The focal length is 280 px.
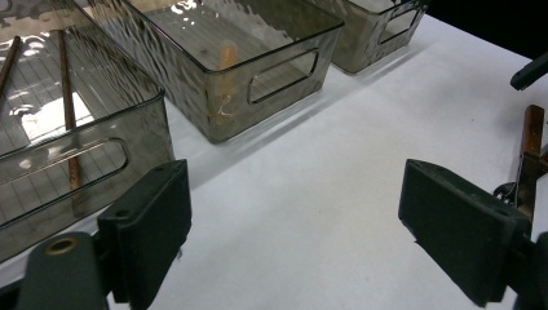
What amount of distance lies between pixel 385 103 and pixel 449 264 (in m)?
0.27

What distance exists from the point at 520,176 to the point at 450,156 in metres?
0.06

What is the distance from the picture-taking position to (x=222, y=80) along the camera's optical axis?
0.651 ft

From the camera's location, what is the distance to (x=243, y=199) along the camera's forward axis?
0.22m

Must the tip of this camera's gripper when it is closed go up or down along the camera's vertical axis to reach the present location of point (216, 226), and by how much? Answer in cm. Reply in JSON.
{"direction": "down", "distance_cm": 4.4}

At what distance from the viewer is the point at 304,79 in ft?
0.90

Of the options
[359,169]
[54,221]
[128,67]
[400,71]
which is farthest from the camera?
[400,71]

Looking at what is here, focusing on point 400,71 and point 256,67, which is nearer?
point 256,67

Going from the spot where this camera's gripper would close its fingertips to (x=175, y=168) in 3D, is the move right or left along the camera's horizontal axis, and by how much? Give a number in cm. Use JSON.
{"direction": "left", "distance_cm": 4.1}

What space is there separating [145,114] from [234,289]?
0.12m

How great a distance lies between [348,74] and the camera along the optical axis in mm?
345

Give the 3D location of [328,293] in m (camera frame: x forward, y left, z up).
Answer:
(0.182, -0.036, -0.090)

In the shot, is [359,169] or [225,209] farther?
[359,169]

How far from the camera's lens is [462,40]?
17.53 inches

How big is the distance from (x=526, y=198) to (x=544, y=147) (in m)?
0.09

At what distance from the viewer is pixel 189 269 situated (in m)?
0.18

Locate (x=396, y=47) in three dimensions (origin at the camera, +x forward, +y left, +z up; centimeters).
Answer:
(38.3, -16.8, 14.9)

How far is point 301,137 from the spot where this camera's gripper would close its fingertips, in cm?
15.8

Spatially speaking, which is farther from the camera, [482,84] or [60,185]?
[482,84]

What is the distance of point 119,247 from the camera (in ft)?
0.20

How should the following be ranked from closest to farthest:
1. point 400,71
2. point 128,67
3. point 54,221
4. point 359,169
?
point 54,221 → point 128,67 → point 359,169 → point 400,71

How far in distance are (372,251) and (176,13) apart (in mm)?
386

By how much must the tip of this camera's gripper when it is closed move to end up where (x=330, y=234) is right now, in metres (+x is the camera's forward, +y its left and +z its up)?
(0.095, -0.032, -0.051)

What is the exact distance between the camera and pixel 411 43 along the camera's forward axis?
0.42m

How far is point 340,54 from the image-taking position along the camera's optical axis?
339 millimetres

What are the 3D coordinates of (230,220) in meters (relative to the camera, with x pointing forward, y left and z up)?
(0.206, 0.032, -0.048)

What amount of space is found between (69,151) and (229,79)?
10.7 centimetres
